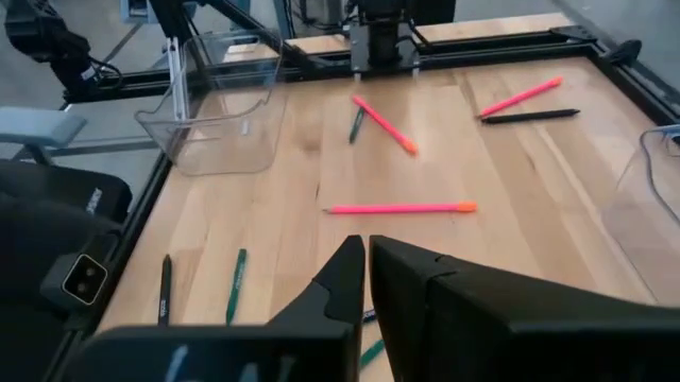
### If a vertical line is drawn on the image halfway between the dark green pen seen at column 239, row 270 and the pink pencil seen at column 465, row 206, is the dark green pen seen at column 239, row 270 to its left or right?
left

### Copying the photo's arrangement of the dark green pen seen at column 239, row 270 and the pink pencil seen at column 465, row 206 onto a shelf, which side would the pink pencil seen at column 465, row 206 occupy, right or left?
right

### In the camera image, which side of the black pen seen at column 166, row 276, right or left, is the one farther from the gripper?
left

